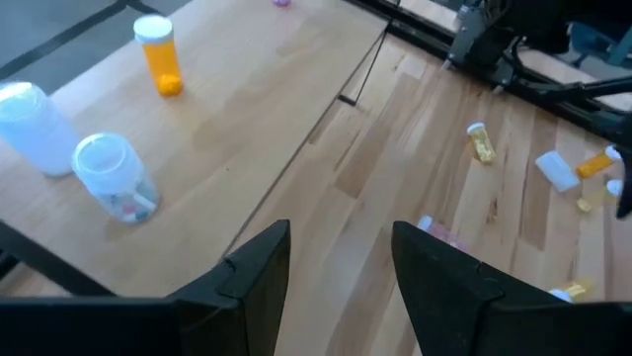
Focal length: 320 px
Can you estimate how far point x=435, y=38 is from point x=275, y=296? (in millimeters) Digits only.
688
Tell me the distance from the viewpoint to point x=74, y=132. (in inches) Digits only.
8.9
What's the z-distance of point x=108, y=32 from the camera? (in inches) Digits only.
65.4
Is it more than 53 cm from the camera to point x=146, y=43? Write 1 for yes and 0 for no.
0
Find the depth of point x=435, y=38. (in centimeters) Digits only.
64.0
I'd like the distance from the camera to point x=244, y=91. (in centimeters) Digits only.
29.9
